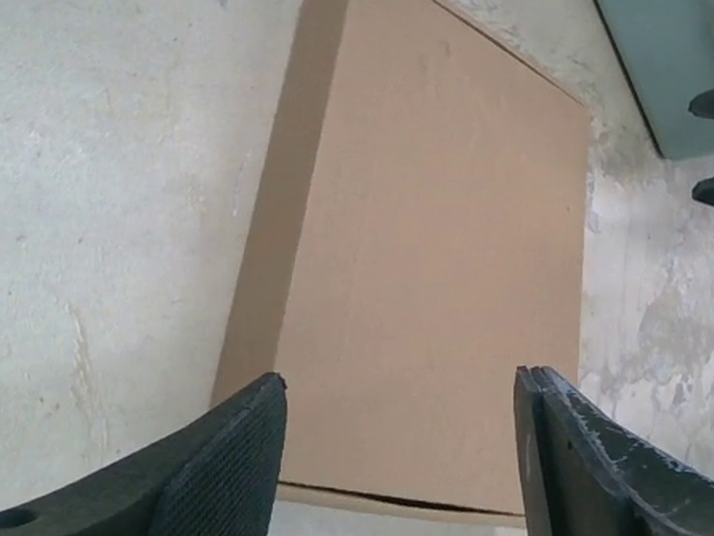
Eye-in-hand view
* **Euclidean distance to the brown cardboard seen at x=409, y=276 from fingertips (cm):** 17
